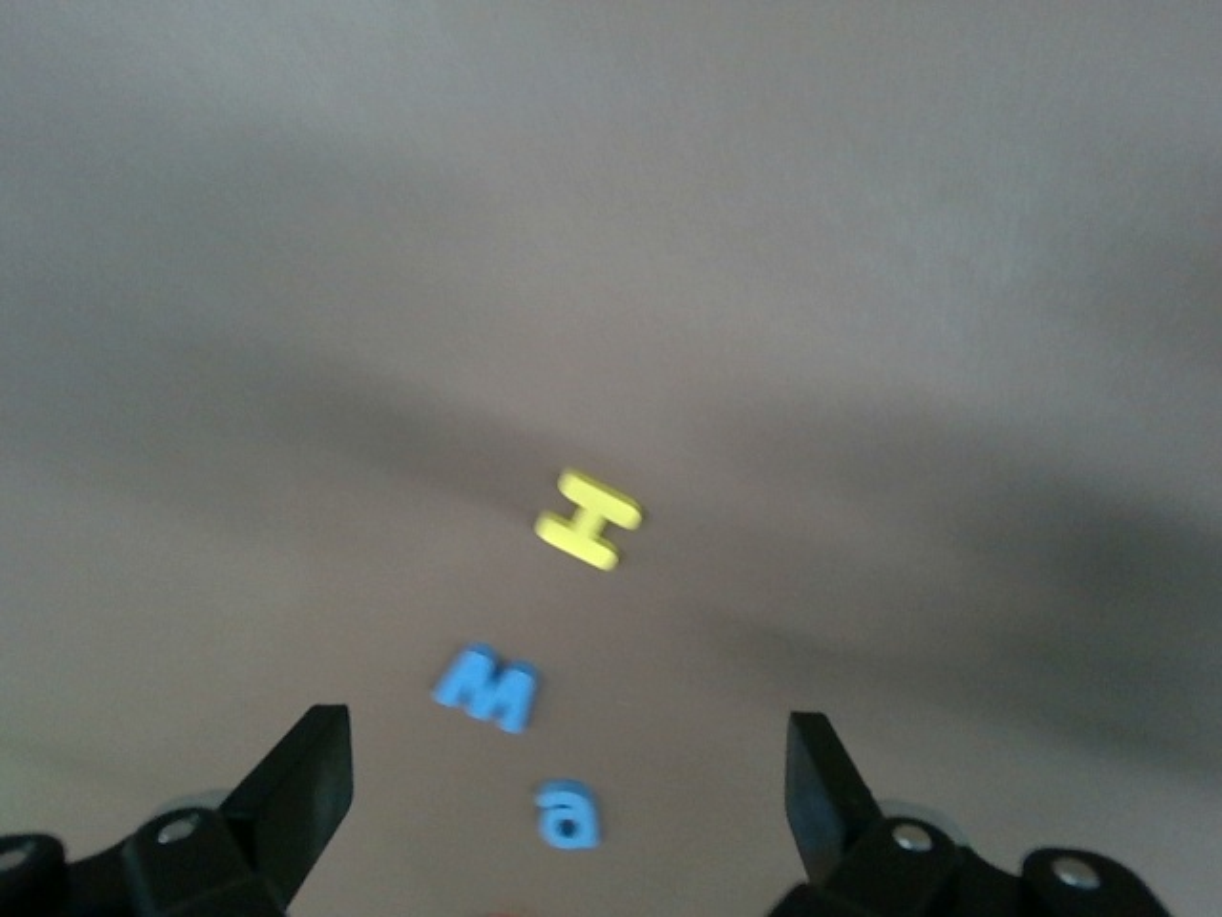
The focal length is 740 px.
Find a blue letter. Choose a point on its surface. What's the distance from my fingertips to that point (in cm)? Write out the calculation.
Where the fingertips would meet: pixel (570, 746), depth ≈ 16.4 cm
Blue letter: pixel (503, 698), depth ≈ 31.7 cm
Forward = object depth - fingertip depth = 31.7 - 16.4 = 15.3 cm
Right of the fingertips ≈ -3.9 cm
Down from the fingertips ≈ 3.7 cm
Total distance = √(forward² + right² + down²) = √(15.3² + (-3.9)² + 3.7²) = 16.2 cm
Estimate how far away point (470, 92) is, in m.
0.250
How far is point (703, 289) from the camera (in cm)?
26.7
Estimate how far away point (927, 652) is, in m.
0.309
